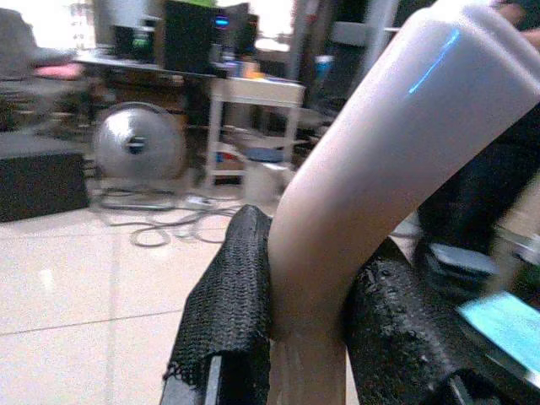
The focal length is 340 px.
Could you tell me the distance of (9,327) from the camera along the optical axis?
960 millimetres

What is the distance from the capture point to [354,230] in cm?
6.4

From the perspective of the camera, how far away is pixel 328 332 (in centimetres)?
7.5

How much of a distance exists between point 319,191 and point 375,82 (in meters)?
0.023

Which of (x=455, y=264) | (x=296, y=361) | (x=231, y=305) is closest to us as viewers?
(x=231, y=305)

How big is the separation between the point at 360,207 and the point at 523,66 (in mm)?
37

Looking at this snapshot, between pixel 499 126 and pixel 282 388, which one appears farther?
pixel 282 388

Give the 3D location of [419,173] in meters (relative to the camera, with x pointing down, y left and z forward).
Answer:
(-0.005, -0.027, 0.061)

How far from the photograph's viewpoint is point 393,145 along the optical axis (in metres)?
0.060

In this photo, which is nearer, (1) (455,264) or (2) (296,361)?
(2) (296,361)

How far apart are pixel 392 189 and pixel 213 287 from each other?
0.037 m

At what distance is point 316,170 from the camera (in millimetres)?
66

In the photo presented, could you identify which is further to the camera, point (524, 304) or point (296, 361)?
point (524, 304)

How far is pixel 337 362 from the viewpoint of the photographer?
80 mm

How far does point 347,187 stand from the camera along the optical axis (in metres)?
0.063

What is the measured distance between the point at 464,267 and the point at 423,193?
0.927 m

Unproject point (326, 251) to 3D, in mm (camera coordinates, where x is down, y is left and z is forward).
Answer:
(10, -11, 66)

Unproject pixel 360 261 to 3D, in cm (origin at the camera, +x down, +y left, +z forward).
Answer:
(1.2, -1.8, 6.7)

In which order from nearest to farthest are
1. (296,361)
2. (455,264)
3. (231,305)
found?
(231,305) < (296,361) < (455,264)

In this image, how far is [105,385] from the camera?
864 millimetres

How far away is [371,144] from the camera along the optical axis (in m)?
0.061

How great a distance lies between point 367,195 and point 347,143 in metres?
0.010
